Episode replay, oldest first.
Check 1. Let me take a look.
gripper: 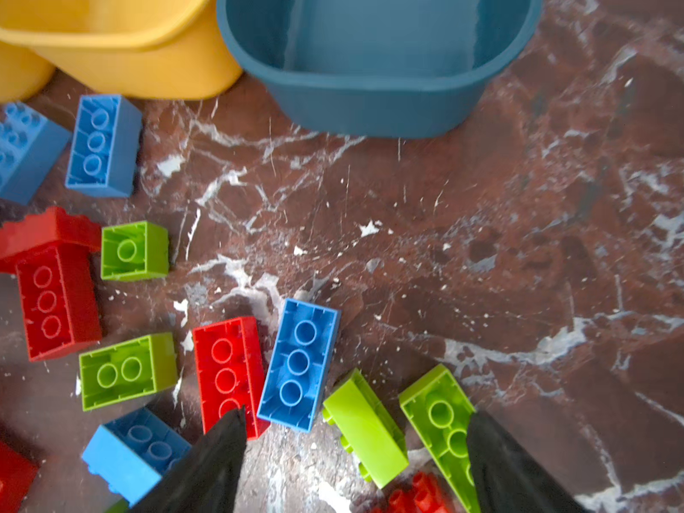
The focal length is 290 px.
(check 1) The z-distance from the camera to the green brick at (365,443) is 5.8 inches.
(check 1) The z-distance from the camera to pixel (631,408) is 6.2 inches.
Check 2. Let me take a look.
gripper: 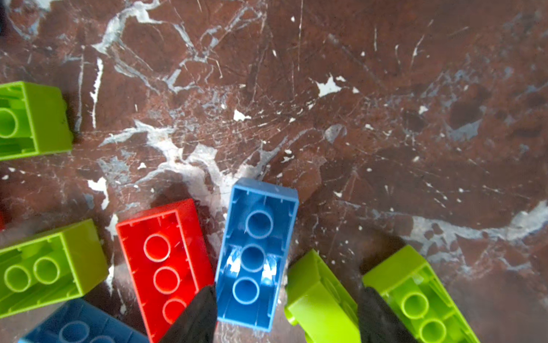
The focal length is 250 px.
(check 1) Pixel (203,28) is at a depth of 6.7 inches.
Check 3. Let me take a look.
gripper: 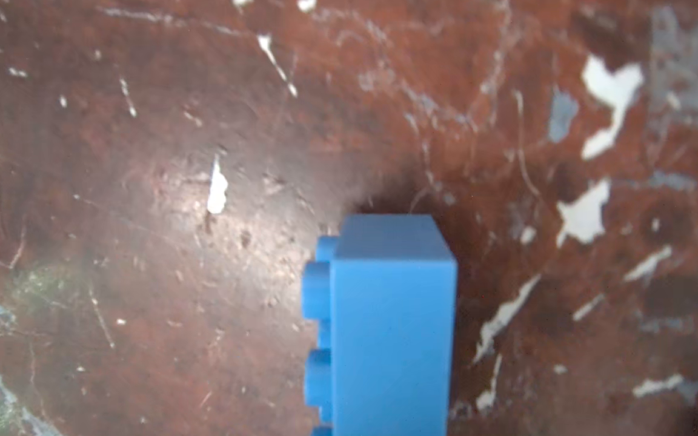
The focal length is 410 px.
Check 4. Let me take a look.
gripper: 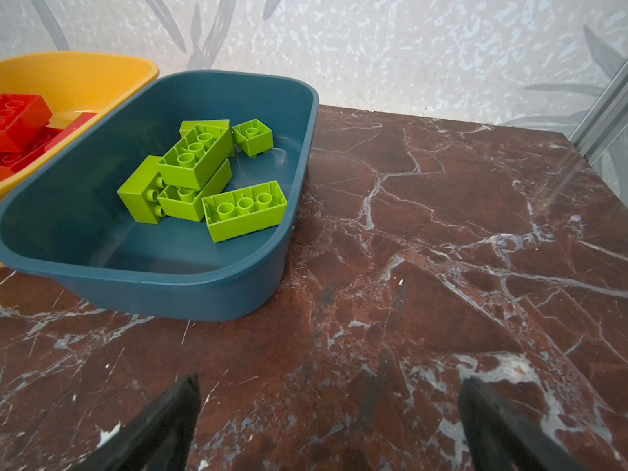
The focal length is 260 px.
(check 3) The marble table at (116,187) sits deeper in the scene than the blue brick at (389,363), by 1.7 inches.
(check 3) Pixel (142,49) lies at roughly 3.9 inches from the camera.
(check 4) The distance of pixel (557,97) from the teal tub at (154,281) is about 20.2 inches.
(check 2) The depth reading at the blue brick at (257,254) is 5.0 inches.
